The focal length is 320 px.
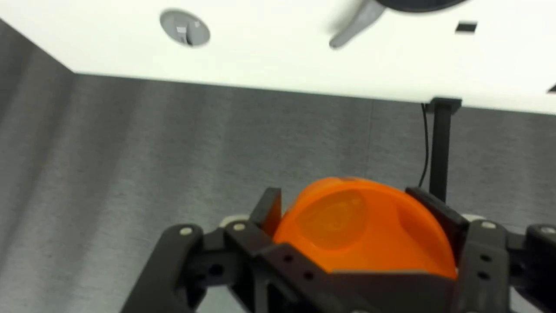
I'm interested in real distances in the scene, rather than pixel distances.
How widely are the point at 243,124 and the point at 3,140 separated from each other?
994 millimetres

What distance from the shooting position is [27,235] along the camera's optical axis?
46.06 inches

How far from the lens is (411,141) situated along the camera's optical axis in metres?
1.021

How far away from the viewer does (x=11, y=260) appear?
3.789 ft

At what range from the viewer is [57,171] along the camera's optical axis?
1215 mm

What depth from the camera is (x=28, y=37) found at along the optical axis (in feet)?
1.934

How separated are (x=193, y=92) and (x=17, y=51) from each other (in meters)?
0.839

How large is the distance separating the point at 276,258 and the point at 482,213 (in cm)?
98.0

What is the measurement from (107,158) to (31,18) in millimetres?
747

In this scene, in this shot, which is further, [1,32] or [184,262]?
[1,32]

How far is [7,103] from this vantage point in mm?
1322

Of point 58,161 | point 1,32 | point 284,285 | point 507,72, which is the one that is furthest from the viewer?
point 1,32

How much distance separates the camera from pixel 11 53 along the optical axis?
1.367m

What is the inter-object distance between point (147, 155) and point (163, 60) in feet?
2.217

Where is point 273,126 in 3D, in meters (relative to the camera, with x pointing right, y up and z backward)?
(-0.022, 0.111, -1.117)

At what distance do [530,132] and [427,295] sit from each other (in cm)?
108.5

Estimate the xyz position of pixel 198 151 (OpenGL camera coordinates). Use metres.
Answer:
(-0.293, 0.022, -1.146)

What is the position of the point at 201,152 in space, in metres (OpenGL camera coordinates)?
(-0.281, 0.020, -1.143)

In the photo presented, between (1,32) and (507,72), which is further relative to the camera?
(1,32)

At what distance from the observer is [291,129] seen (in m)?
1.102

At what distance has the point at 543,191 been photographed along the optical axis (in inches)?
34.18

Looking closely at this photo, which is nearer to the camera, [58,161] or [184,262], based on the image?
[184,262]

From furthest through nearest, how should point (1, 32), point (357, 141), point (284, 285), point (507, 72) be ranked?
1. point (1, 32)
2. point (357, 141)
3. point (507, 72)
4. point (284, 285)
